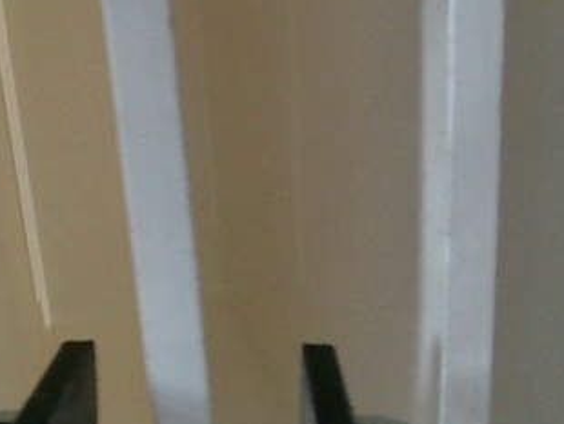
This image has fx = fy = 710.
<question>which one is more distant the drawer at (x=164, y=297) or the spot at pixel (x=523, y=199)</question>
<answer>the spot at pixel (x=523, y=199)</answer>
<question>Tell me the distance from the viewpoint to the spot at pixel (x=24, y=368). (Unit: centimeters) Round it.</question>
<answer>roughly 32 cm</answer>
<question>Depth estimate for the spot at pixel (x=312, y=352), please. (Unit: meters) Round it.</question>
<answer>roughly 0.16 m</answer>
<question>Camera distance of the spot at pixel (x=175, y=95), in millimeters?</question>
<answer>roughly 123 mm</answer>
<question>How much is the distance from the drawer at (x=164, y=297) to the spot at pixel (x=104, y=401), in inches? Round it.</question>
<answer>roughly 5 in</answer>
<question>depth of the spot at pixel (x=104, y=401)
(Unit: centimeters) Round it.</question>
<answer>roughly 25 cm</answer>
